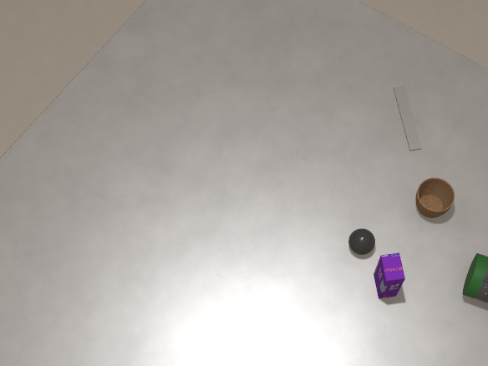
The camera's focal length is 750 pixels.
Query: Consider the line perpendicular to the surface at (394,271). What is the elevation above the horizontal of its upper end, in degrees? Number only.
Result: 90
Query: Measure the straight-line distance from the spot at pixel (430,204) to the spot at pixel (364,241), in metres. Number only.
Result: 0.138
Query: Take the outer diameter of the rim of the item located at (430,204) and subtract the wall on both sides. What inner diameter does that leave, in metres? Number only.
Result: 0.053
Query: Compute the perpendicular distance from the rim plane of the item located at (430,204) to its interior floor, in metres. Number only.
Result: 0.043
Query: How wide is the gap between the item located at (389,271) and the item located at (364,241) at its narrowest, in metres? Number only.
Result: 0.028
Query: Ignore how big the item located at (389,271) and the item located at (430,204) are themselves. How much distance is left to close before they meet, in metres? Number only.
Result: 0.099
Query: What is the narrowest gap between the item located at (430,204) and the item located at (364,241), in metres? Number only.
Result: 0.083
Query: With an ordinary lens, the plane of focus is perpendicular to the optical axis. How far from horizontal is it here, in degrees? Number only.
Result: 25
